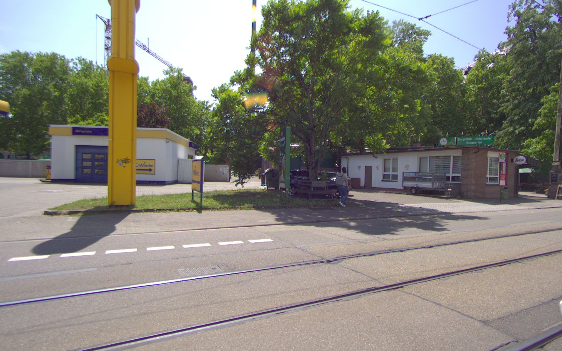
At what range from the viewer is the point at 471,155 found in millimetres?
21100

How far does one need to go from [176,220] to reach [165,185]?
543 inches

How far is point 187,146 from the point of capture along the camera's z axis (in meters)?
35.0

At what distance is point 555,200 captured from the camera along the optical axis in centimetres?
2065

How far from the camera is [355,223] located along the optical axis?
9475 mm

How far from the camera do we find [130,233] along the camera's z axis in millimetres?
7189

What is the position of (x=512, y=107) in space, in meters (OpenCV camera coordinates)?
(28.48, -8.04, 38.92)

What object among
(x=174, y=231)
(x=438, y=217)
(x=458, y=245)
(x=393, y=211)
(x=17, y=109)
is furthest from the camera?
(x=17, y=109)

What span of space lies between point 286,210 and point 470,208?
935 cm

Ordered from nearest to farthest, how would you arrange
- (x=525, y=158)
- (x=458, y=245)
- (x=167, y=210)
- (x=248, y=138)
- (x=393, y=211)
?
(x=458, y=245) < (x=167, y=210) < (x=393, y=211) < (x=248, y=138) < (x=525, y=158)

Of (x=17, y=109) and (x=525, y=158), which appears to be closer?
(x=525, y=158)

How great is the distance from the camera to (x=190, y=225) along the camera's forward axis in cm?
835

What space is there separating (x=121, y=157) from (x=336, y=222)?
7.52 meters

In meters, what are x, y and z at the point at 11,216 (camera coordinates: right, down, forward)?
(-7.61, 1.11, 8.58)

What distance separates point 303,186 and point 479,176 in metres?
13.3

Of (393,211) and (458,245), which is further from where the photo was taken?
(393,211)

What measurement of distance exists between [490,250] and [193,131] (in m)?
44.1

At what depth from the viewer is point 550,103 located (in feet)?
95.5

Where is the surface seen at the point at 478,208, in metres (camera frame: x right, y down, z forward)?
(9.51, 1.52, 15.14)

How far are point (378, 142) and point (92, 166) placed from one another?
2262 centimetres

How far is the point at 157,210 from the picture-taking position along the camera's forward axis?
1038cm

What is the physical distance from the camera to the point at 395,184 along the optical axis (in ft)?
85.2

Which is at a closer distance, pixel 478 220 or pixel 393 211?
pixel 478 220
